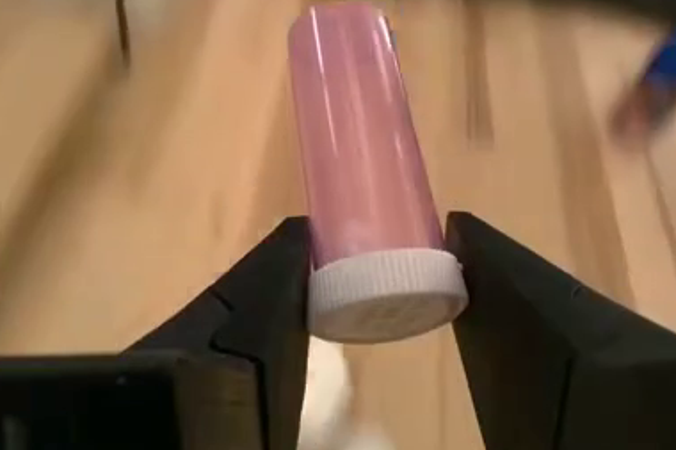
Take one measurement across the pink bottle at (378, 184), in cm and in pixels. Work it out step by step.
True size ≈ 6.4 cm
Endpoints: (365, 4), (390, 341)
Size in pixels = √((390 - 365)² + (341 - 4)²) = 338 px
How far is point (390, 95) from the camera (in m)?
0.105
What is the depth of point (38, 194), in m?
0.356
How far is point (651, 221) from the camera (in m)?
0.419
